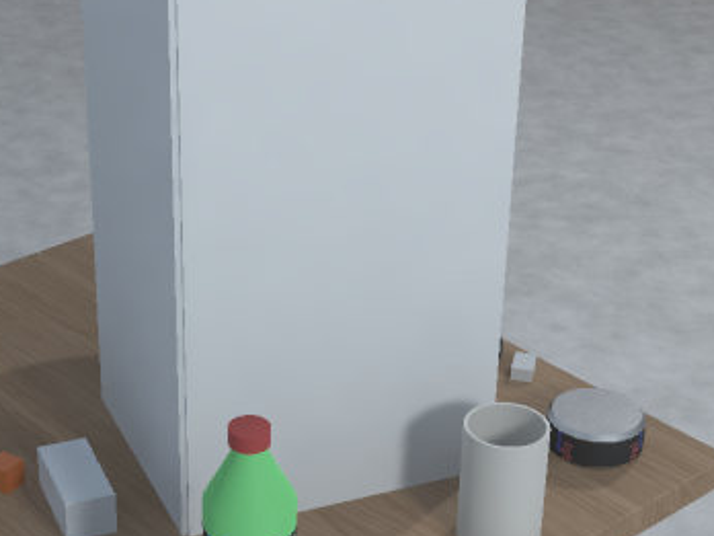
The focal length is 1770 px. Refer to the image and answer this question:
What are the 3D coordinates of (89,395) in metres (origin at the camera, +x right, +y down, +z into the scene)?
(-0.245, 0.117, 1.606)

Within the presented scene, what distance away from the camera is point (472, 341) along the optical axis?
145.1 cm

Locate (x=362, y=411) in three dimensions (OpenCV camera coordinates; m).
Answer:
(0.004, 0.117, 1.436)

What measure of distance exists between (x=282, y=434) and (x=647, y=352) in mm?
1618

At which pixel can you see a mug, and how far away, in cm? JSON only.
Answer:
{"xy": [501, 479], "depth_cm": 137.1}

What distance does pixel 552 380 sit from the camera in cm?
165.2

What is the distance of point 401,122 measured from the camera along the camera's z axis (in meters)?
1.328

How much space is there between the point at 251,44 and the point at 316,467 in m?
0.377

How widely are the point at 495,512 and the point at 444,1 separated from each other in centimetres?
39.8

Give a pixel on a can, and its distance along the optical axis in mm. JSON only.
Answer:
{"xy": [596, 428], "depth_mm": 1518}

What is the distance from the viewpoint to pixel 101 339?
1563 mm

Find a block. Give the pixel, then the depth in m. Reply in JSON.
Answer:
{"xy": [5, 473], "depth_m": 1.453}

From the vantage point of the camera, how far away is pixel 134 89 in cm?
132.6

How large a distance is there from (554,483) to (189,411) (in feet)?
1.100

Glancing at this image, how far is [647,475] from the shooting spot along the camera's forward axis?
1519mm

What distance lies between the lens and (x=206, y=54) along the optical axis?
123.7 centimetres

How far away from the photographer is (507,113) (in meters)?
1.365
